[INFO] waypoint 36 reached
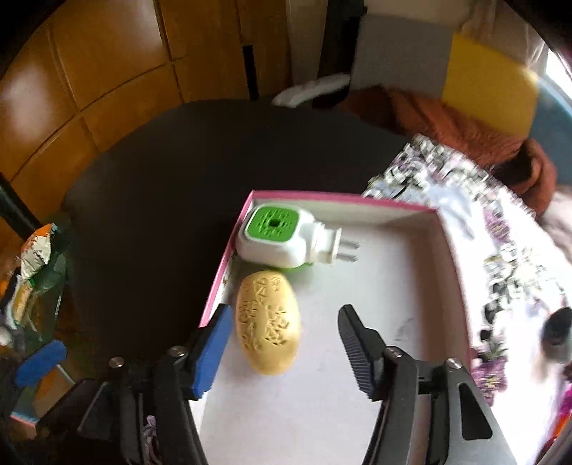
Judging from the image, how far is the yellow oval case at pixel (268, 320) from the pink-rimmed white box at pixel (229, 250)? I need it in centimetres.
The distance from the yellow oval case at pixel (268, 320) to the pink-rimmed white box at pixel (229, 250) is 6.5 cm.
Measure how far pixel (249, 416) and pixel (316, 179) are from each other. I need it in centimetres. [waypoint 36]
Taking depth into account, pixel (249, 416) and pixel (316, 179) are 24.7 cm apart.
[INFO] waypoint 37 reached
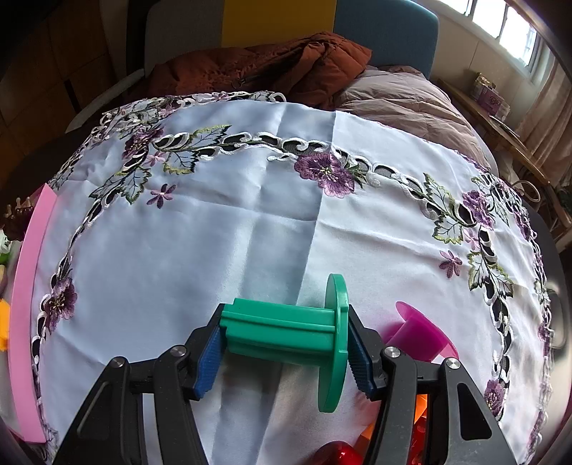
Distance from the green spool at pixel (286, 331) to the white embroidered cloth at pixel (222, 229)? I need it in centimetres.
Measured in 3D, the distance from the white embroidered cloth at pixel (222, 229) to the green spool at pixel (286, 331) is 9.2 cm.
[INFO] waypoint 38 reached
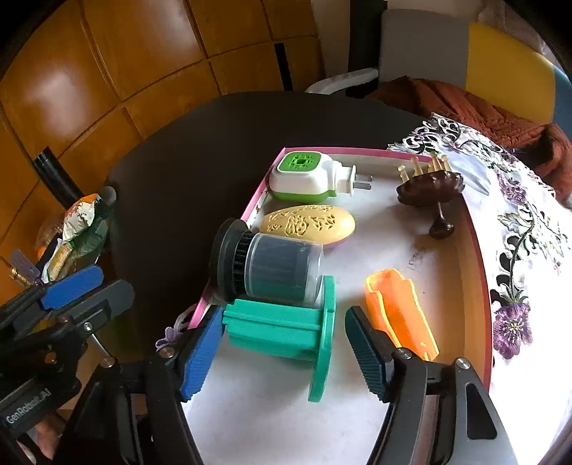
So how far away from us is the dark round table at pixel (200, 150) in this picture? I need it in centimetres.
Relative to the camera, the dark round table at pixel (200, 150) sits at a depth of 35.2 cm.
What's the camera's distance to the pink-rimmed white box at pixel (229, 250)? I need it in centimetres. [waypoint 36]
The pink-rimmed white box at pixel (229, 250) sits 16.9 cm from the camera.
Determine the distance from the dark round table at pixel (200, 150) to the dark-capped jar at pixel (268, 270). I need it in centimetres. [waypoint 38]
The distance of the dark round table at pixel (200, 150) from the dark-capped jar at pixel (268, 270) is about 33.0 cm.
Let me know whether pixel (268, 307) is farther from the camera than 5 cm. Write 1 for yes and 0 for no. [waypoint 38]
1
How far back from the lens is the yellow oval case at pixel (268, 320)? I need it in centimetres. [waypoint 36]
The z-distance from the camera to the yellow oval case at pixel (268, 320) is 13.4 cm.
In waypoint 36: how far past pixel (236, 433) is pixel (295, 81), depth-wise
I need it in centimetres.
Taking pixel (236, 433) as the reference, pixel (295, 81) is farther away by 96.2 cm.
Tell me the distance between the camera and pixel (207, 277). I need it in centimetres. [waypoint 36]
The depth of pixel (207, 277) is 18.9 cm.
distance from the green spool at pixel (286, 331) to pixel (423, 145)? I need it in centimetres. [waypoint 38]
Measured point to point, the green spool at pixel (286, 331) and pixel (423, 145) are 30.4 cm apart.
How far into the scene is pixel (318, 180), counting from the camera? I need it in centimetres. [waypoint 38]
From where the picture was taken, pixel (318, 180) is about 17.5 cm away.
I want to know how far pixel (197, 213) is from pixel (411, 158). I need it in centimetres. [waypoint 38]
The actual distance between pixel (197, 213) and pixel (411, 158) is close to 23.2 cm.
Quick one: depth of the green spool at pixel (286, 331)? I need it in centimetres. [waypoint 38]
The image puts the green spool at pixel (286, 331) at a depth of 10.8 cm.
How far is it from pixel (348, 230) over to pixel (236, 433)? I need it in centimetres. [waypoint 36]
Pixel (348, 230) and pixel (236, 433) sit about 19.6 cm from each other.
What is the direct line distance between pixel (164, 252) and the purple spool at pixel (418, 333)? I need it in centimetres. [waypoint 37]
The straight-line distance between pixel (164, 252) and the purple spool at pixel (418, 333) is 17.3 cm.
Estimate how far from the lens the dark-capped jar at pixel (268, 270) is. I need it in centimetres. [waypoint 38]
By my estimate, the dark-capped jar at pixel (268, 270) is 12.8 cm from the camera.
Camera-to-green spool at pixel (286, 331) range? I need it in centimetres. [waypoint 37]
Looking through the camera, the green spool at pixel (286, 331) is about 9.6 cm away.
